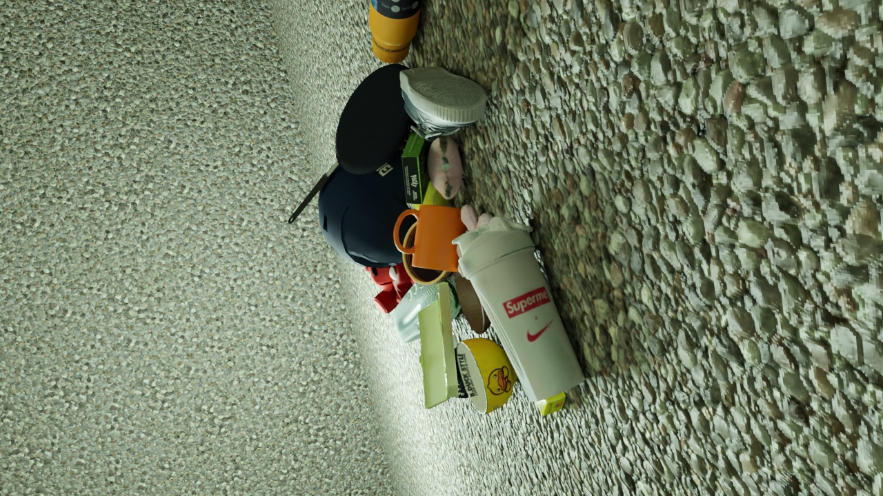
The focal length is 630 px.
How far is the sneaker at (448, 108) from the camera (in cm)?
86.6
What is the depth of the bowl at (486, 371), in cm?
98.7
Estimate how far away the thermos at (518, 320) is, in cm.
77.1
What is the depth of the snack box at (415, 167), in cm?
98.7
